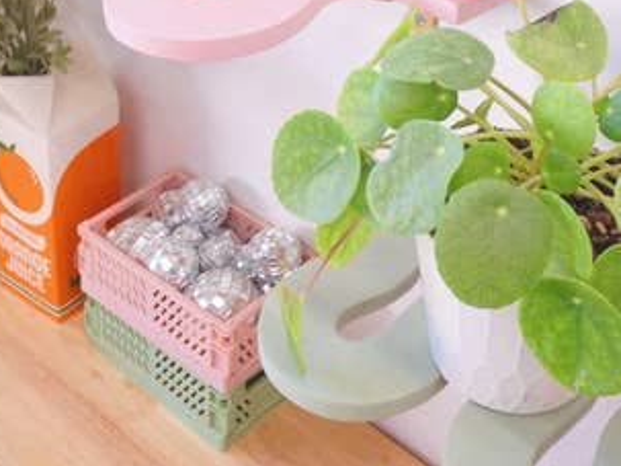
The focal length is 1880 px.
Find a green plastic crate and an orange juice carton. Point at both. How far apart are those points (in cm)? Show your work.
Green plastic crate: at (181, 382), depth ≈ 152.1 cm
Orange juice carton: at (50, 175), depth ≈ 157.8 cm
Difference across the image ≈ 19.6 cm
Depth difference = 157.8 - 152.1 = 5.7 cm
Total distance = sqrt(difference across the image^2 + depth difference^2) = sqrt(19.6^2 + 5.7^2) = 20.4 cm
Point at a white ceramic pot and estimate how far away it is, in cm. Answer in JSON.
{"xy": [484, 350], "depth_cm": 116.9}
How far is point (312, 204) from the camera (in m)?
1.14
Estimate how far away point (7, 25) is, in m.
1.60
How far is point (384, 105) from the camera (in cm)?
113.6
